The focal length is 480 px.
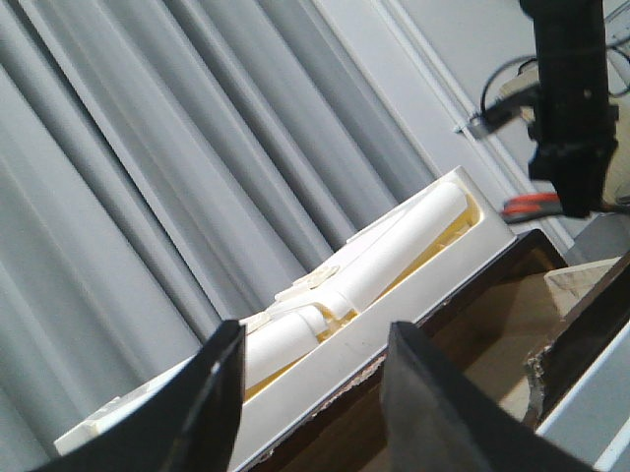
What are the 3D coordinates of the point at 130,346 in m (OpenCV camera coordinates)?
(-0.293, 0.206, 0.773)

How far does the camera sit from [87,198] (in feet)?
2.56

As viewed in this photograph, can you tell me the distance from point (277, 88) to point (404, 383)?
97.9cm

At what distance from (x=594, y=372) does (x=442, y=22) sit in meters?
1.20

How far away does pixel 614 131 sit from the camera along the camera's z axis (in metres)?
0.44

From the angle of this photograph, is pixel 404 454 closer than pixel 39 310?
Yes

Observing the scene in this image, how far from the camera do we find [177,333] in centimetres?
77.1

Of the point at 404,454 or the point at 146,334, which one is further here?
the point at 146,334

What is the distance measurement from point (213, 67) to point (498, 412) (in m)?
0.99

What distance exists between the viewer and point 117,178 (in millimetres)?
802

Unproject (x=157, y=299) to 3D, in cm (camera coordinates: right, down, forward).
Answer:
(-24.9, 13.2, 77.1)

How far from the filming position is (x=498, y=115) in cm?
49.1

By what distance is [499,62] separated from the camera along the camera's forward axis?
4.226 ft

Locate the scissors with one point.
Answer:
(531, 205)

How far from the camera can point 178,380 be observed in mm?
83

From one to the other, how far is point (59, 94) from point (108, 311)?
36.9 centimetres

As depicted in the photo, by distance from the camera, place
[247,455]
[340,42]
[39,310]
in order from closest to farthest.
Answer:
[247,455] → [39,310] → [340,42]

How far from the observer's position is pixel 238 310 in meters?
0.83
